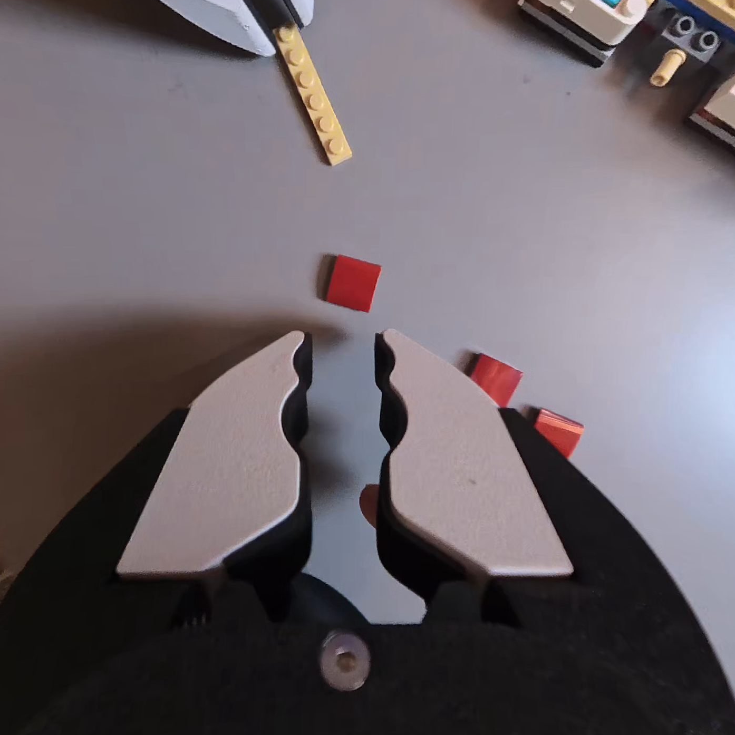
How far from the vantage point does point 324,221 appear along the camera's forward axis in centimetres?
15.2

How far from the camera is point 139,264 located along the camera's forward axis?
0.156 meters

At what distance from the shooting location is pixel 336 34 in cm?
14.4

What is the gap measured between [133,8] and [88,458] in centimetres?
16.8

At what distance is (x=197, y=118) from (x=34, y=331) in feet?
0.341

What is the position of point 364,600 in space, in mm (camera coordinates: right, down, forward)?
(-2, 93, 170)

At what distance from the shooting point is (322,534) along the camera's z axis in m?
0.168

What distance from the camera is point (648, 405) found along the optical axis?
0.158 meters

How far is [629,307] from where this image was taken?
0.503 ft

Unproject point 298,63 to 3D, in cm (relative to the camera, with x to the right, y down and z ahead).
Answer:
(-2.4, -10.4, 14.3)

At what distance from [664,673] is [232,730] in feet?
0.168

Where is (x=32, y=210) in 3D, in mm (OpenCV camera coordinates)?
(-128, -60, 154)

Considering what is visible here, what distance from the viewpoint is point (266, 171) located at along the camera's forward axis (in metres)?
0.151

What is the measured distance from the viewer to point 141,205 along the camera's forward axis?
0.153 m

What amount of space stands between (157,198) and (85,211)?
29 mm

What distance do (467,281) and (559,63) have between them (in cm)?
7.6

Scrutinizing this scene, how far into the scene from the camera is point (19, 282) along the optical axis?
158 millimetres

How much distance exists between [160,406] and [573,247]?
0.537ft
